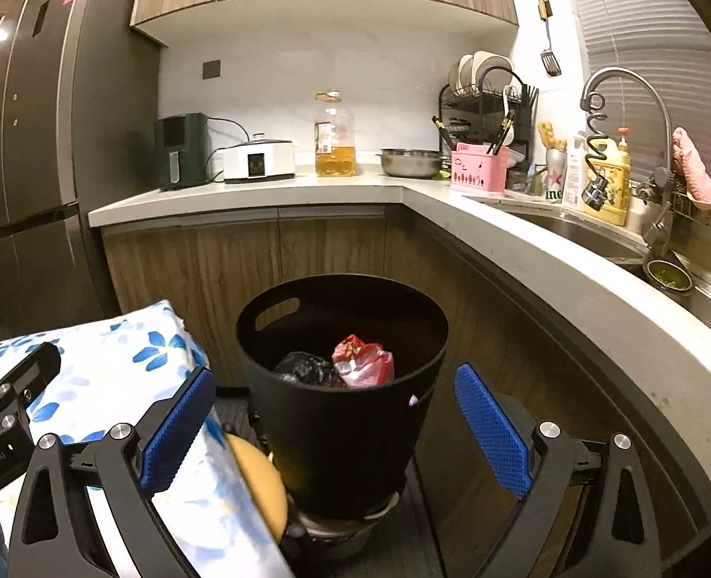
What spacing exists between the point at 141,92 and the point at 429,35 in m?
1.333

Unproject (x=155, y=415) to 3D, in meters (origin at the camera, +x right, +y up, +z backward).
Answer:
(-0.061, -0.040, -0.073)

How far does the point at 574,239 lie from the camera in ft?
2.136

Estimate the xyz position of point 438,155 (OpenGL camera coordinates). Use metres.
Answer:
(0.329, 0.517, -1.069)

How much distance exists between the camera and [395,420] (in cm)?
25.4

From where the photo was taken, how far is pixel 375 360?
39.0 cm

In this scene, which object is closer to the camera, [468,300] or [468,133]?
[468,300]

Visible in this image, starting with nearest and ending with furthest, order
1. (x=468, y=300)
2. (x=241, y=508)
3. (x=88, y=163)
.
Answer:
(x=241, y=508) → (x=468, y=300) → (x=88, y=163)

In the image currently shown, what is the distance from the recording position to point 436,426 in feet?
2.127

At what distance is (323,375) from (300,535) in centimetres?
23.1

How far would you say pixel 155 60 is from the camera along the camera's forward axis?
2.771 feet

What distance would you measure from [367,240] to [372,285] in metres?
0.457

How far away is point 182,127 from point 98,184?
397 millimetres

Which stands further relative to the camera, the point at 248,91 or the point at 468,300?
the point at 248,91

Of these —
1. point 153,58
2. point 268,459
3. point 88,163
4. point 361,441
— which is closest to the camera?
point 361,441

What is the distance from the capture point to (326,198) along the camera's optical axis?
77.0 cm

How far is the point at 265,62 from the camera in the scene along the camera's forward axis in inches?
40.08

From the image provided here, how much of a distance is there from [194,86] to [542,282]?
148.8cm

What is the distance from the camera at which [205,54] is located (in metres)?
0.942

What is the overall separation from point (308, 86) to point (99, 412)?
1.349m

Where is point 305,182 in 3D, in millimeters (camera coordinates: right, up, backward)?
(-146, 313, -842)

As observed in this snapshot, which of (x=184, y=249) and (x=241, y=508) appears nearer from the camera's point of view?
(x=241, y=508)

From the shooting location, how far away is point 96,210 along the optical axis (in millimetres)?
700
